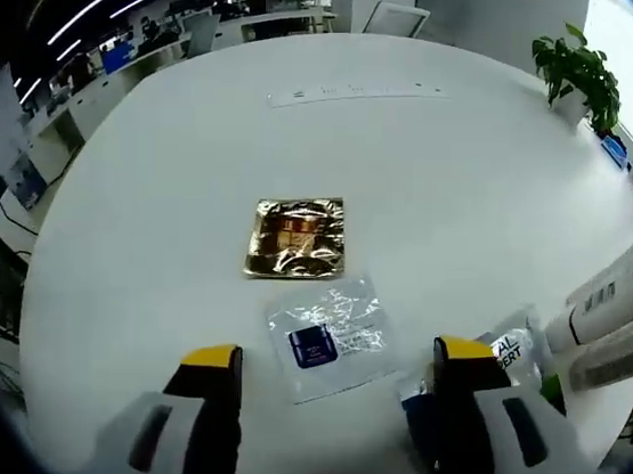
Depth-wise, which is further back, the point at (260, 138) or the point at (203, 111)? the point at (203, 111)
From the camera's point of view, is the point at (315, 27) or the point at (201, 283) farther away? the point at (315, 27)
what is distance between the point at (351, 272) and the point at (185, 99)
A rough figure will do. 407 mm
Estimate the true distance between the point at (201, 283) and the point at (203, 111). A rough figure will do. 268 mm
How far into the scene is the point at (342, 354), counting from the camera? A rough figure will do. 121 mm
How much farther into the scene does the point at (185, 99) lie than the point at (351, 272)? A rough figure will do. 178 mm
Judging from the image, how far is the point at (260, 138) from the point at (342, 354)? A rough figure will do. 213 mm
